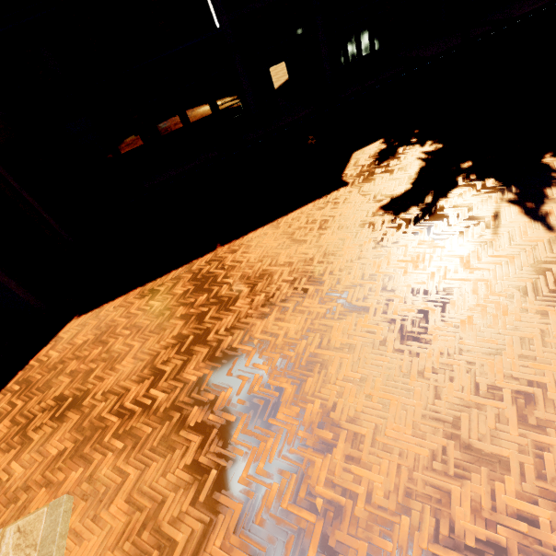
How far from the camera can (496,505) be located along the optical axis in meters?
2.79

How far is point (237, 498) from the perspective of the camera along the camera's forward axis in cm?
354

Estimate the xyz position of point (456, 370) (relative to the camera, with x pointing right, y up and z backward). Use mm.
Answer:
(2307, -1198, -3774)

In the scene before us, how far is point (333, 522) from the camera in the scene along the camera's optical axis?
10.2 feet

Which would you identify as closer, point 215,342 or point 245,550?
point 245,550

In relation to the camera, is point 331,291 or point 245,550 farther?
point 331,291

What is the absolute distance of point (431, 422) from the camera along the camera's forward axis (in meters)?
3.45

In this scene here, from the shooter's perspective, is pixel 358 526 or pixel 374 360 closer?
pixel 358 526

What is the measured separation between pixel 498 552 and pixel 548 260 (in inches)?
157

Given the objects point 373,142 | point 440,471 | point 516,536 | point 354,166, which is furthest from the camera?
point 373,142

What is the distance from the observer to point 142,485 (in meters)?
4.02

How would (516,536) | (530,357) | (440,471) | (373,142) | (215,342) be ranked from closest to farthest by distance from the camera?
(516,536), (440,471), (530,357), (215,342), (373,142)

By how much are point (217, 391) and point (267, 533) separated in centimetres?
196

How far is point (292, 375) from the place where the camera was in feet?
14.7

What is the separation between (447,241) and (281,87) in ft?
66.5

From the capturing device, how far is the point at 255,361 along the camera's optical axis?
487 centimetres

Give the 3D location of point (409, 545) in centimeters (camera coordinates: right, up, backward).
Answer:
(126, -256, -280)

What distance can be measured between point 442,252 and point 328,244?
2.23 m

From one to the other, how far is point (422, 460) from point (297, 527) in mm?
1533

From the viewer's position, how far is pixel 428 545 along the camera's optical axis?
2.76 metres

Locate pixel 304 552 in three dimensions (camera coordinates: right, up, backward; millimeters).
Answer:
(268, -2807, -3005)

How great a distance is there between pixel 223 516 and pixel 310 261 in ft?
14.4

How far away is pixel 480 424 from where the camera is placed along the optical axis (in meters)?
3.28
